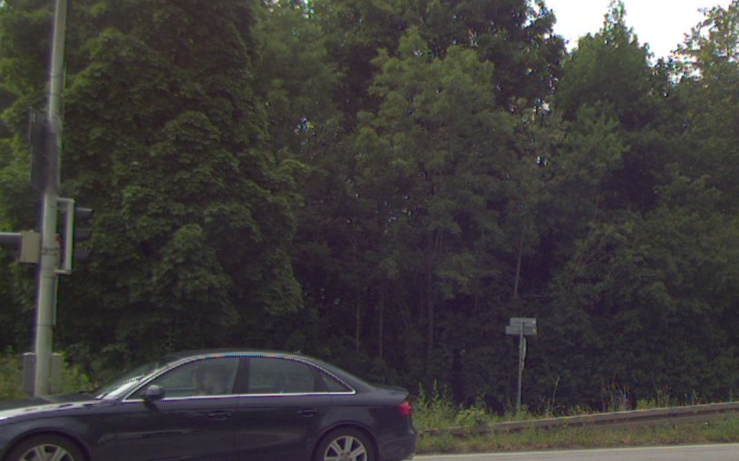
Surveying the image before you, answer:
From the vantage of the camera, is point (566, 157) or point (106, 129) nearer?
point (106, 129)

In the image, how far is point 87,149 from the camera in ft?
64.5

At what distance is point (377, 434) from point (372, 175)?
1607cm

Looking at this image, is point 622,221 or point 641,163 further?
point 641,163

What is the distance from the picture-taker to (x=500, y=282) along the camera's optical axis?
29101mm

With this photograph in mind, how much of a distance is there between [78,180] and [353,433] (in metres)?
11.9

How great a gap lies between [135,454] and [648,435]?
8834 mm

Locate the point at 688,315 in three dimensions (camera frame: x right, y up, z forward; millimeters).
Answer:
(10639, -2631, 28988)

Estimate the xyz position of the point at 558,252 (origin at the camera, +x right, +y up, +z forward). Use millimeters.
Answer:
(6377, -672, 30086)

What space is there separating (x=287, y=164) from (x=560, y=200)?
10.4 m

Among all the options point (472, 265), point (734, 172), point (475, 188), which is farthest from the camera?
point (734, 172)

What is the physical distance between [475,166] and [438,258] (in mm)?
2795

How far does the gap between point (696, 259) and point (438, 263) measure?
31.5ft

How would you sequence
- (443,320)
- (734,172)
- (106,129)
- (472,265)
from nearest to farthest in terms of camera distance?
(106,129), (472,265), (443,320), (734,172)

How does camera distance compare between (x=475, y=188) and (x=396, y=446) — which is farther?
(x=475, y=188)

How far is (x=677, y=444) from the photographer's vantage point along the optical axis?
13.1m

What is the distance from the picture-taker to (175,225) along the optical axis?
59.9 feet

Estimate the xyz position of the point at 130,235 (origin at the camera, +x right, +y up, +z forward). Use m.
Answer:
(-4.72, -0.16, 19.27)

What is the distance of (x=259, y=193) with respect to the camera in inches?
783

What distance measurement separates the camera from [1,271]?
72.4ft

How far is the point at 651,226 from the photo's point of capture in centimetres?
2840

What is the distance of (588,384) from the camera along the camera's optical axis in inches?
1091

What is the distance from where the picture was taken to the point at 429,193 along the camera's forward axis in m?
26.5
